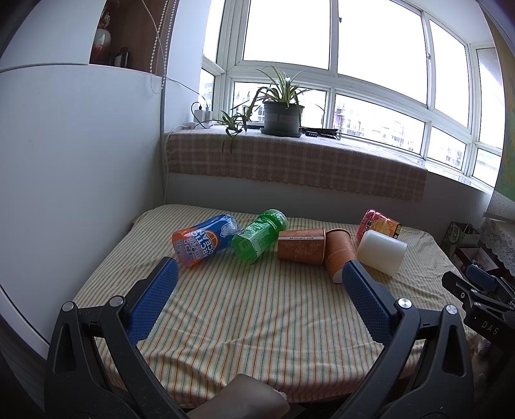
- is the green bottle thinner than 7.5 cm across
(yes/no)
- Yes.
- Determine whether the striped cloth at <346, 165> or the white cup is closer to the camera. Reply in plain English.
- Depth-wise, of the striped cloth at <346, 165> and the white cup, the nearer is the white cup.
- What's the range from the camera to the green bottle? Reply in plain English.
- From where the picture was taken, the green bottle is about 33.0 cm away.
